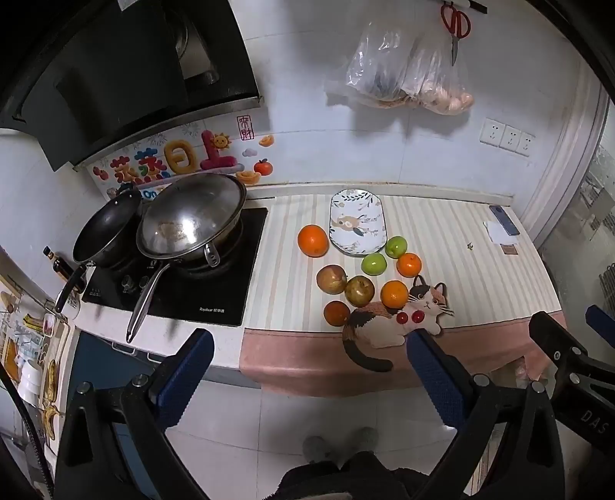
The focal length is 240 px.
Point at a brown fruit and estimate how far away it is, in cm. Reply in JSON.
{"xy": [331, 278], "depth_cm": 50.6}
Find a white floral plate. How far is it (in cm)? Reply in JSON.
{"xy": [357, 230], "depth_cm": 65.4}
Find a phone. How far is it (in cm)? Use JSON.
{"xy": [496, 209], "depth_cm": 69.0}
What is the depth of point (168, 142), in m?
0.598
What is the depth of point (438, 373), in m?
0.078
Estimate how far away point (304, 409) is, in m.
1.010
